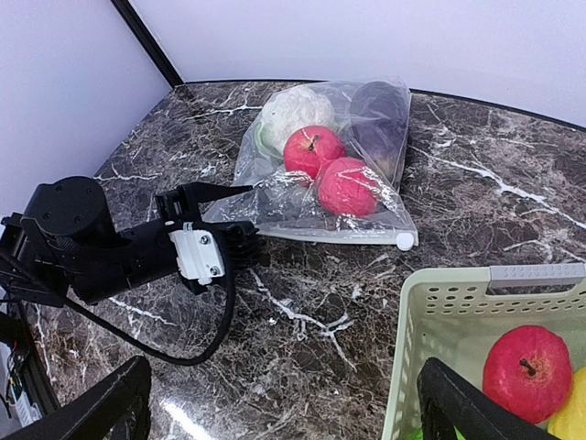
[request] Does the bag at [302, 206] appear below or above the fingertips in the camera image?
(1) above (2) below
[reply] (1)
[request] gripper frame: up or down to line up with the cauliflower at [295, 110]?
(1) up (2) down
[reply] (1)
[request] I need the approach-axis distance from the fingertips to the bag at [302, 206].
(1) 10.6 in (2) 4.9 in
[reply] (1)
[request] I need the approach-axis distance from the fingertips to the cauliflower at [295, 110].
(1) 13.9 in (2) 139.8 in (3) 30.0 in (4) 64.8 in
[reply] (1)
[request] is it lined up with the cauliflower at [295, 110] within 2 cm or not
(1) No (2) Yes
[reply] (1)
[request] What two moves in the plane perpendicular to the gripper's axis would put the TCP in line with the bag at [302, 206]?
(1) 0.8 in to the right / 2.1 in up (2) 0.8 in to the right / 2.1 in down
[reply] (2)
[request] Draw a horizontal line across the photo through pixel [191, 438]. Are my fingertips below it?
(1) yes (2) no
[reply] (2)
